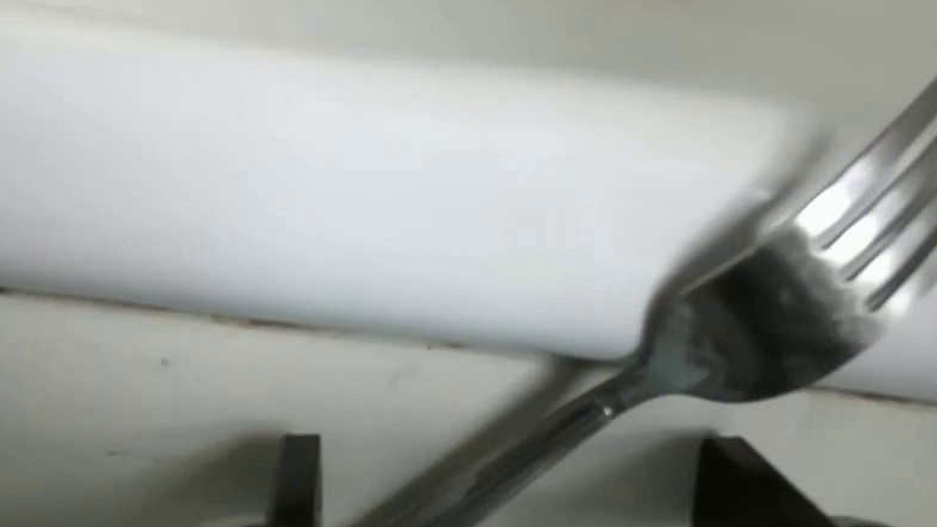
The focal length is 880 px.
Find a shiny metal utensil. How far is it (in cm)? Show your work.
Location: (753, 331)
Edge pixels: (691, 283), (783, 392)
Size in the image = √((783 - 691)² + (392 - 283)²) = 143 px
Actual size ≈ 2.3 cm
Depth = focal length × actual size / size in the image = 880 × 2.3 / 143 = 14.2 cm
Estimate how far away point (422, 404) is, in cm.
16.3
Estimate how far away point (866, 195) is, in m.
0.133
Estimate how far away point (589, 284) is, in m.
0.140
